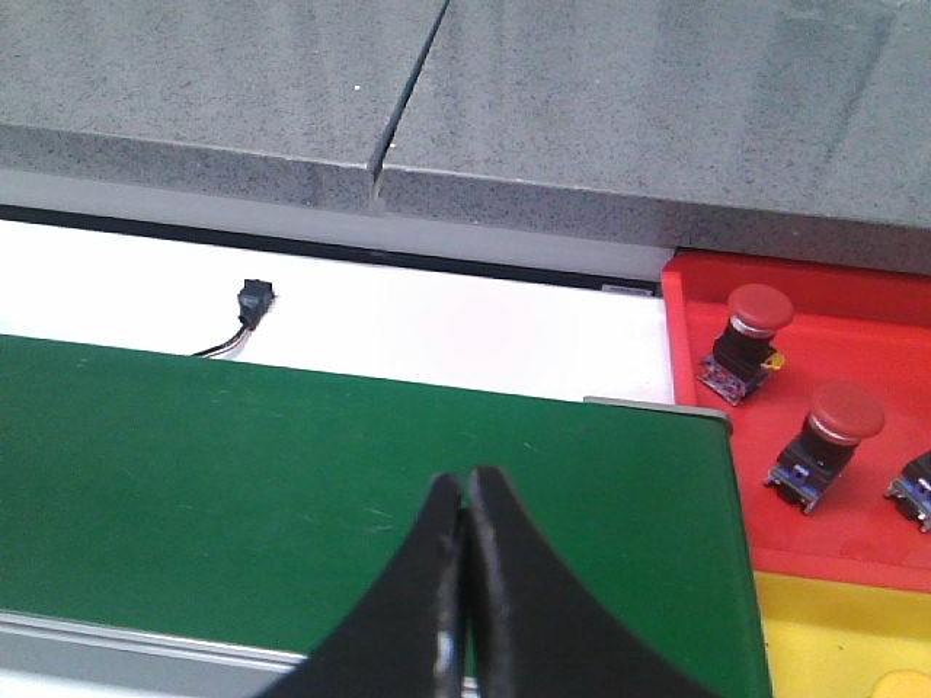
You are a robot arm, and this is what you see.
Estimate the sideways and vertical offset of the yellow tray near <838, 636> from the gripper's line of sight. I need it in cm. Round it.
right by 19, down by 20

distance from camera to the yellow tray near <838, 636>? I need it in cm. Round it. Digits only.
37

